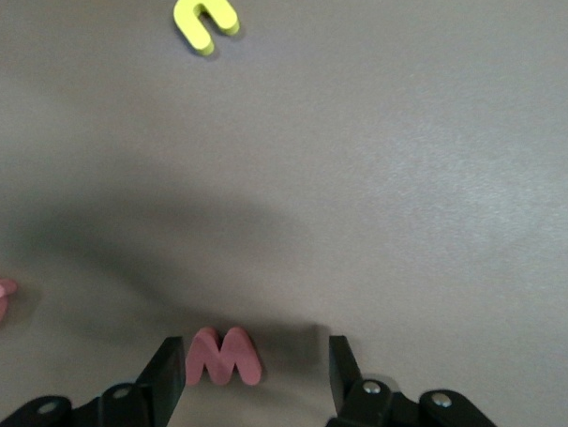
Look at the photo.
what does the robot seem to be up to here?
it looks like it's lining up its gripper to pick up a pink letter from the surface.
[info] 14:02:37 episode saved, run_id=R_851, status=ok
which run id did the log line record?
R_851
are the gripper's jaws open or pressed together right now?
open, with a gap between them
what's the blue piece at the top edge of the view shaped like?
it's yellow, not blue, and looks like a curved letter
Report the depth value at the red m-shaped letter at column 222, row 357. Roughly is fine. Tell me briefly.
Measured from the camera, the red m-shaped letter at column 222, row 357 is 16 cm away.
